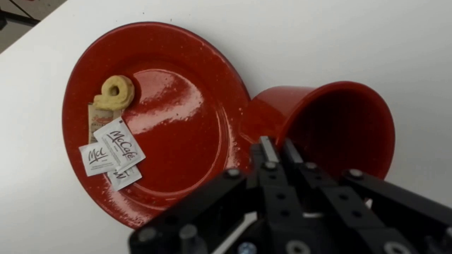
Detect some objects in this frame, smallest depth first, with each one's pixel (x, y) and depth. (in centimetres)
red plate: [184, 114], 31.7 cm
white sugar packet: [115, 136], 33.8 cm
brown sugar packet: [97, 118], 34.1 cm
white sugar packet: [96, 160], 34.7 cm
white sugar packet: [118, 181], 35.0 cm

